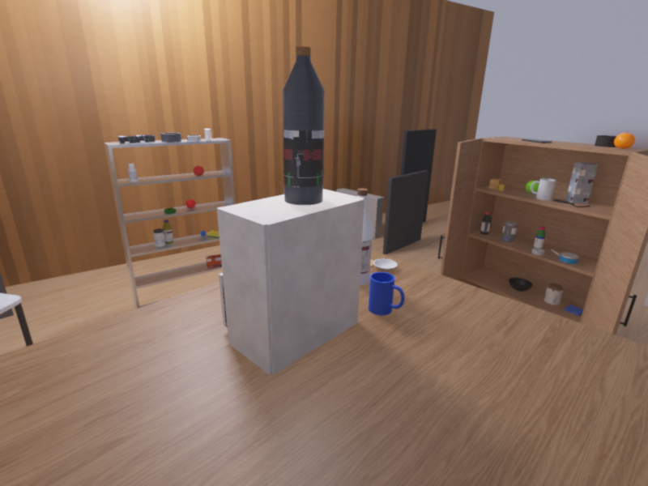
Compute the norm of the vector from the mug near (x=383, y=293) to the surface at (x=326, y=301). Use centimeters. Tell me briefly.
20.3 centimeters or so.
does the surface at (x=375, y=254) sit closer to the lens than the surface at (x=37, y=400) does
Nope
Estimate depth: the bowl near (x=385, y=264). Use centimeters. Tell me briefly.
134.4 centimeters from the camera.
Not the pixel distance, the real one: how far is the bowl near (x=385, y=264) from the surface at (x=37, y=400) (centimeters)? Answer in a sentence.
It comes to 101.3 centimeters.
